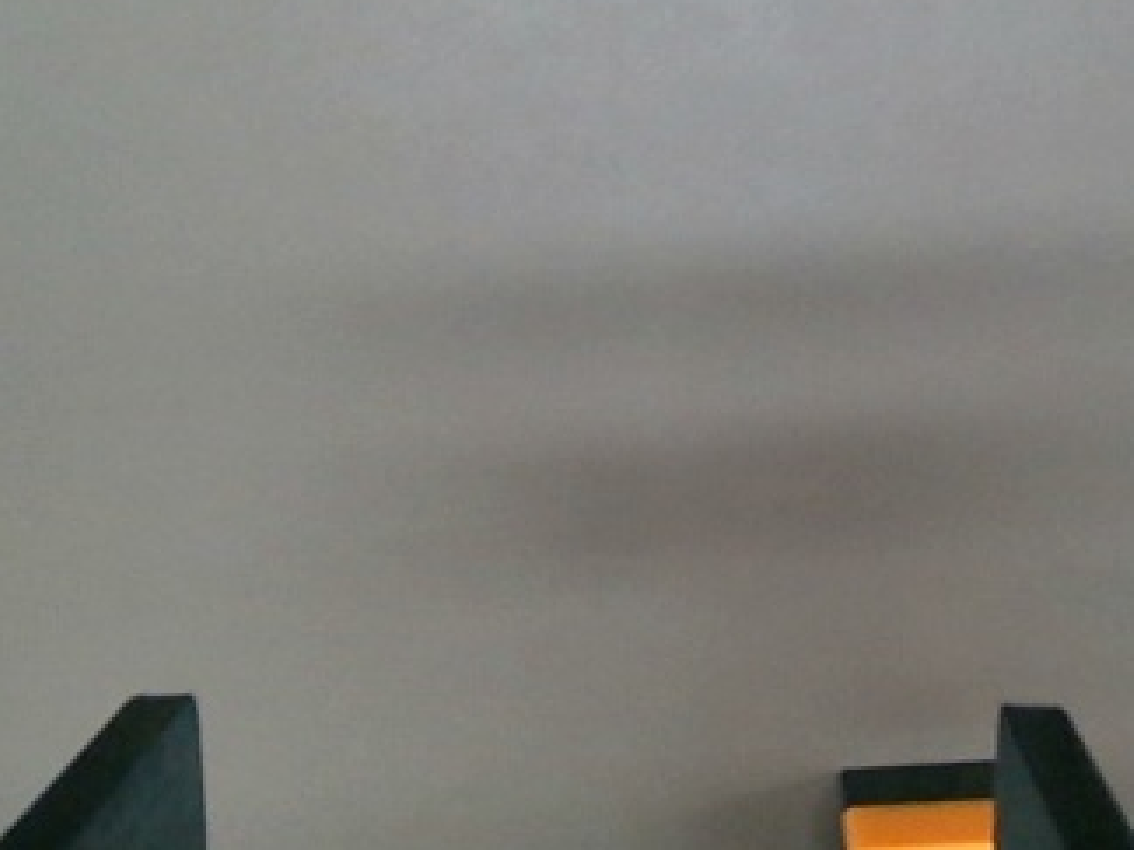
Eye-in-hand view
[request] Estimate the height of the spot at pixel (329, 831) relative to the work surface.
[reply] 0.000 m.
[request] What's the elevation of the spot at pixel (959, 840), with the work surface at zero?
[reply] 0.056 m.
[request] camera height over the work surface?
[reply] 0.528 m.
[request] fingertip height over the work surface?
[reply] 0.372 m.
